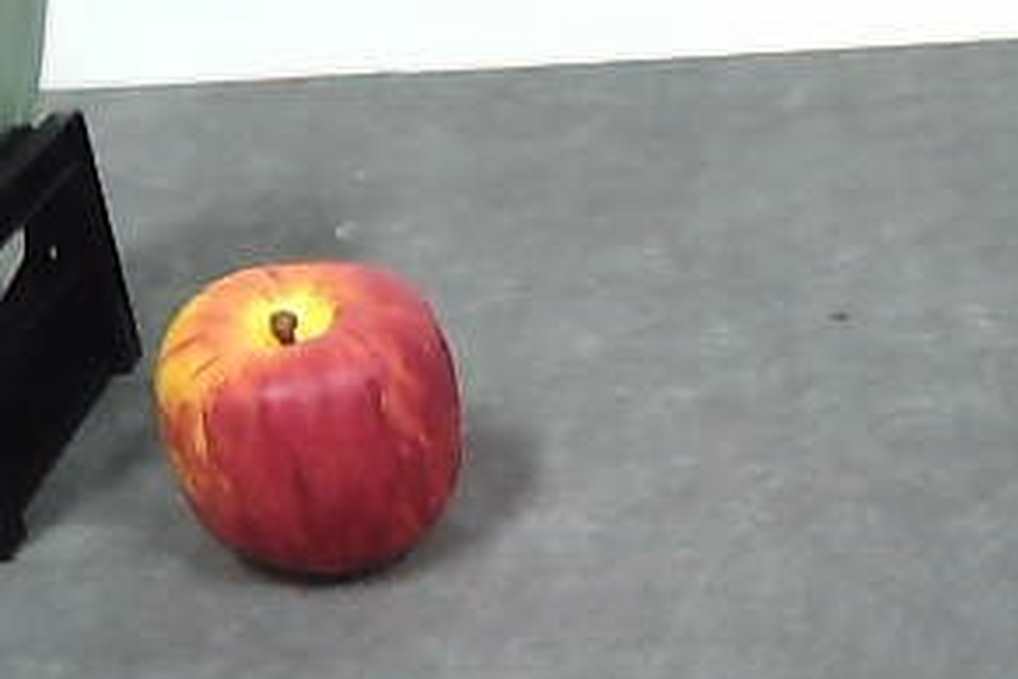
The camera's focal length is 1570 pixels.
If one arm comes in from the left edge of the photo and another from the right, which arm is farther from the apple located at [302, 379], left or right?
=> right
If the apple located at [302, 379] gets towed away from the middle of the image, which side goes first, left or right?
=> left
